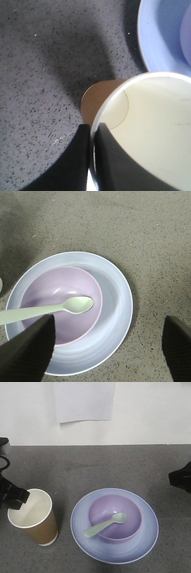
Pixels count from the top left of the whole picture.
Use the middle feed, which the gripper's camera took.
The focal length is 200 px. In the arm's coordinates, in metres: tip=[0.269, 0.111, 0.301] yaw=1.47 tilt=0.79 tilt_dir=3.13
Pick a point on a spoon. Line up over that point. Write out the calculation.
Spoon: at (43, 308)
Going straight down, the gripper lands at: (120, 353)
Offset right in the picture ≈ -0.121 m
Offset up in the picture ≈ 0.064 m
Picture right, in the arm's axes = (cos(yaw), sin(yaw)) = (cos(1.47), sin(1.47)) = (0.101, 0.995)
Picture up, in the arm's axes = (-sin(yaw), cos(yaw)) = (-0.995, 0.101)
Move = offset right × picture right + offset up × picture up = -0.121 × (0.101, 0.995) + 0.064 × (-0.995, 0.101) = (-0.076, -0.114) m
Target = tip + move = (0.269, 0.111) + (-0.076, -0.114) = (0.193, -0.003) m
Distance to move = √((-0.076)² + (-0.114)²) = 0.137 m
Lined up before the move (within 0.02 m)? 0.137 ≥ 0.02, so no
